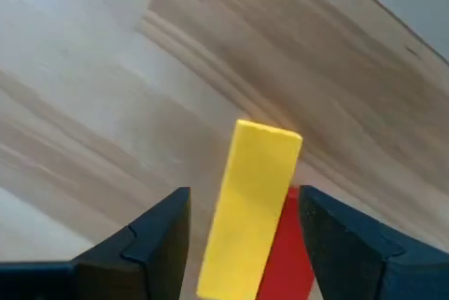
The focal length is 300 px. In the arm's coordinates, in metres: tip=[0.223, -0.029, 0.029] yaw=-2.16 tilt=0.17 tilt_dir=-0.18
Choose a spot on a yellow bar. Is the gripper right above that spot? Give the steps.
Yellow bar: pixel (253, 197)
Spot straight below the gripper: (247, 172)
Gap right in the picture ≈ 0.003 m
Gap up in the picture ≈ -0.012 m
Picture right, in the arm's axes = (cos(yaw), sin(yaw)) = (cos(-2.16), sin(-2.16)) = (-0.556, -0.831)
Picture up, in the arm's axes = (-sin(yaw), cos(yaw)) = (0.831, -0.556)
Move = gap right × picture right + gap up × picture up = 0.003 × (-0.556, -0.831) + (-0.012) × (0.831, -0.556) = (-0.012, 0.004) m
Goal = tip + move = (0.223, -0.029) + (-0.012, 0.004) = (0.211, -0.025) m
Distance to move = √((-0.012)² + 0.004²) = 0.013 m
Lined up (within 0.02 m)? 0.013 < 0.02, so yes
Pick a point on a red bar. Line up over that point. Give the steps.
Red bar: pixel (288, 258)
Spot straight below the gripper: (247, 172)
Gap right in the picture ≈ 0.022 m
Gap up in the picture ≈ -0.043 m
Picture right, in the arm's axes = (cos(yaw), sin(yaw)) = (cos(-2.16), sin(-2.16)) = (-0.556, -0.831)
Picture up, in the arm's axes = (-sin(yaw), cos(yaw)) = (0.831, -0.556)
Move = gap right × picture right + gap up × picture up = 0.022 × (-0.556, -0.831) + (-0.043) × (0.831, -0.556) = (-0.048, 0.006) m
Goal = tip + move = (0.223, -0.029) + (-0.048, 0.006) = (0.175, -0.023) m
Distance to move = √((-0.048)² + 0.006²) = 0.048 m
Lined up already (within 0.02 m)? 0.048 ≥ 0.02, so no
